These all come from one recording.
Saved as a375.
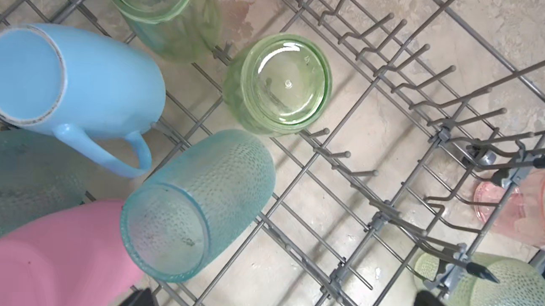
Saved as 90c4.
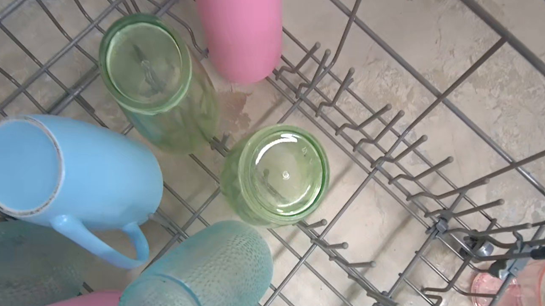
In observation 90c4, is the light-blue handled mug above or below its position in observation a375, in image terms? below
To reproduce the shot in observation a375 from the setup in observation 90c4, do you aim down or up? down
